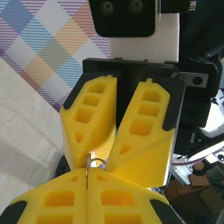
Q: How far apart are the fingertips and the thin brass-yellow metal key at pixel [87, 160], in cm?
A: 0.9
